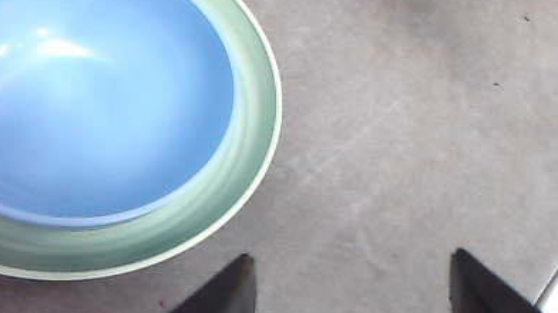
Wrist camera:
**Question:** To centre the blue bowl at [64, 80], which direction would be productive to pan, left or right?
A: left B: right
**Answer:** A: left

**Question:** Starting at the middle of the photo, does the path to the blue bowl at [64, 80] head away from or towards the right border?
A: towards B: away from
**Answer:** B: away from

